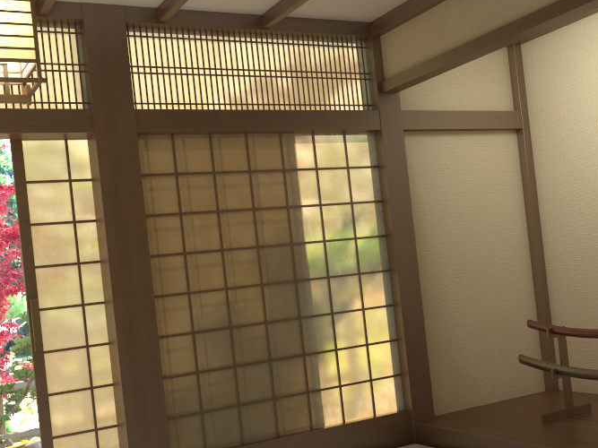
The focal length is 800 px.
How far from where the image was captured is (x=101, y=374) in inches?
187

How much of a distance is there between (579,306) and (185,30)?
3.53m

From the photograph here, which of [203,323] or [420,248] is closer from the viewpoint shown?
[203,323]

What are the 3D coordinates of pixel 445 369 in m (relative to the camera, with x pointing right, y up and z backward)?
(1.08, -1.07, -5.82)

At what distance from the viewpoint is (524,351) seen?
20.4ft

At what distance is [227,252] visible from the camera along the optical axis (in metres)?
5.10

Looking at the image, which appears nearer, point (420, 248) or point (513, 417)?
point (513, 417)

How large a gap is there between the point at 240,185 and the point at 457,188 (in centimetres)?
180

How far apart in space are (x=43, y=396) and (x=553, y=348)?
389 centimetres

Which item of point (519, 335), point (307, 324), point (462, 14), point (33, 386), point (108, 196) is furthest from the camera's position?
point (33, 386)

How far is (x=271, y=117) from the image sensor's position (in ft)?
17.3

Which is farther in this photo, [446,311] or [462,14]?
[446,311]

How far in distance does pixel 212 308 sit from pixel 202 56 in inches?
64.0

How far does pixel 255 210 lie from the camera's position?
17.1ft

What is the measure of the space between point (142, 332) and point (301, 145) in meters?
1.70

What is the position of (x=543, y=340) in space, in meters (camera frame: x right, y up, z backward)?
(1.94, -0.92, -6.26)

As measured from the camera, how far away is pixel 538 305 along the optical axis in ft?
20.7

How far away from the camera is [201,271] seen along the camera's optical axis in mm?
5008

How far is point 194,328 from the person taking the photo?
4.94 m

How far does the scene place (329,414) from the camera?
5338mm

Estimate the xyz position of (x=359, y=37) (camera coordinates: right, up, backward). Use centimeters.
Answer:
(43, 132, -572)

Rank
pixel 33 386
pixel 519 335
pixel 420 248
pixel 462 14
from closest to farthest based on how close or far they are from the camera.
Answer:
pixel 462 14, pixel 420 248, pixel 519 335, pixel 33 386

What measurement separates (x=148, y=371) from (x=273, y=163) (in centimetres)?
161
